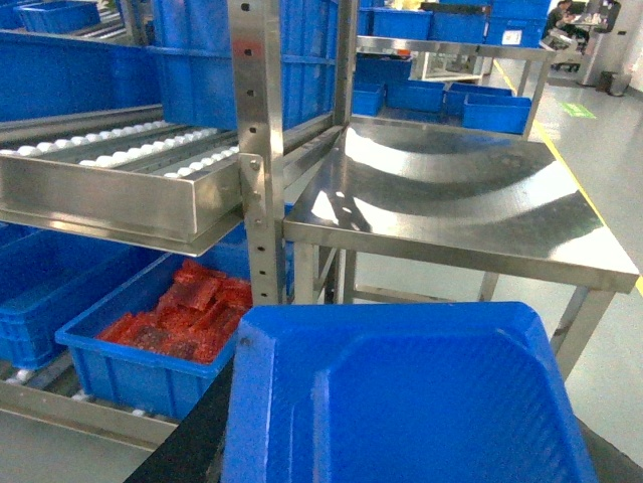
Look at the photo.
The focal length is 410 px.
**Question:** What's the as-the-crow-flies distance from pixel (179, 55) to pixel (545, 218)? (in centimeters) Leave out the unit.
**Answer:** 83.5

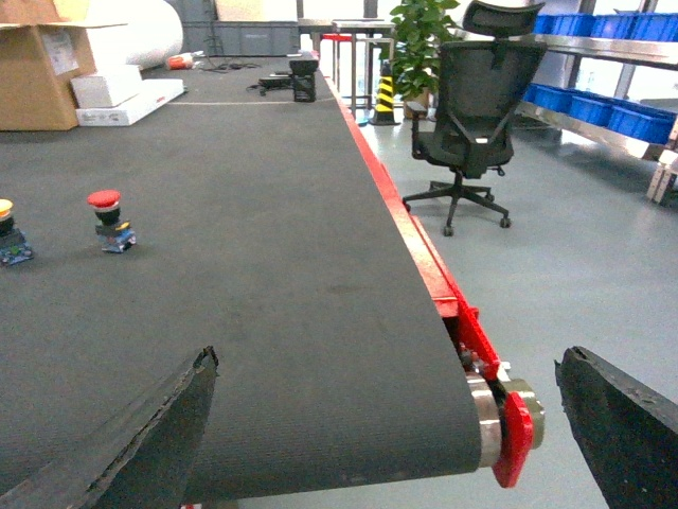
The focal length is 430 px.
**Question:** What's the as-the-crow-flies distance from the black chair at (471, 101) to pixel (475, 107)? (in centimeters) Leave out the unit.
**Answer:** 4.2

